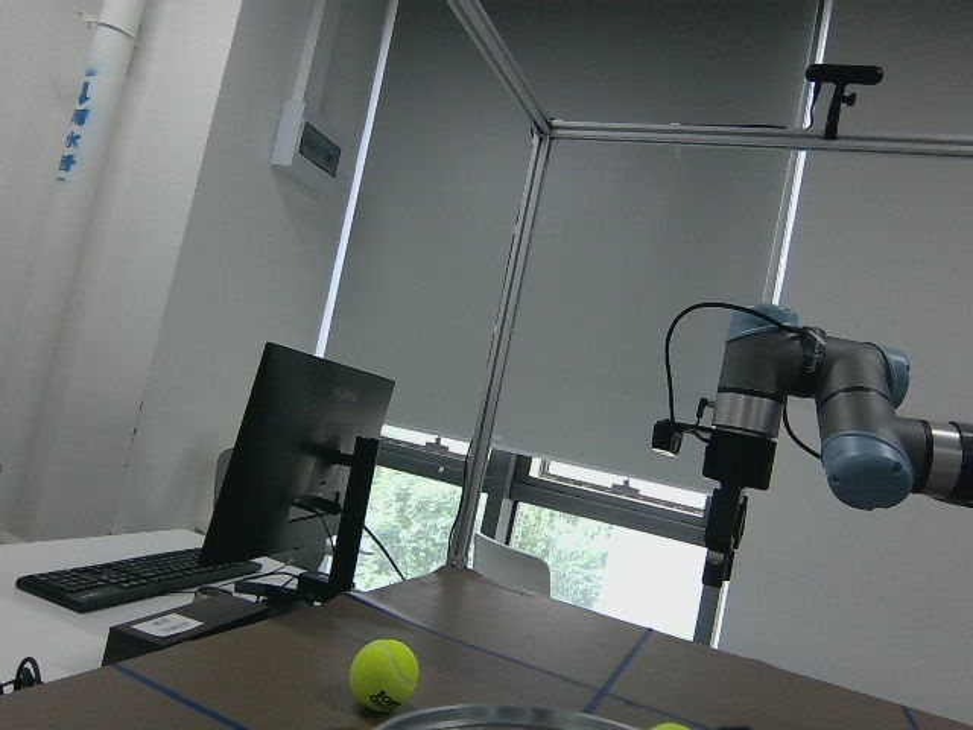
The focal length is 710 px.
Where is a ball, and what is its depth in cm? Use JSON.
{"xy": [383, 672], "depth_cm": 69.0}
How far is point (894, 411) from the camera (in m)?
0.75
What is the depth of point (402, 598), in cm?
110.5
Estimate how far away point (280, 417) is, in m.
1.04
